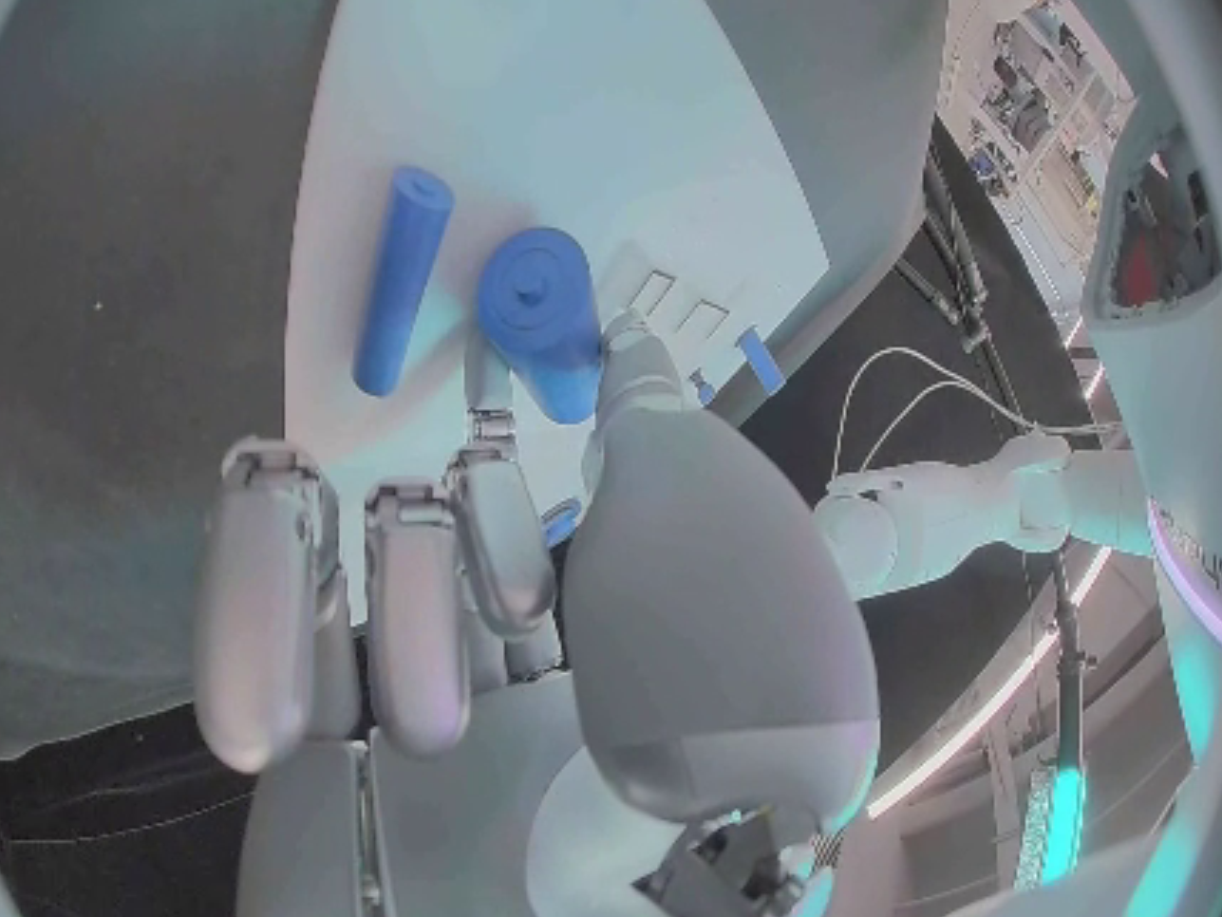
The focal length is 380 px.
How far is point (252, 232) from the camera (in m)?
0.063
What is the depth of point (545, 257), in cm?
10.1
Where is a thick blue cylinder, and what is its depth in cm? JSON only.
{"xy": [417, 209], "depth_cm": 7.0}
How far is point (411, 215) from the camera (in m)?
0.070
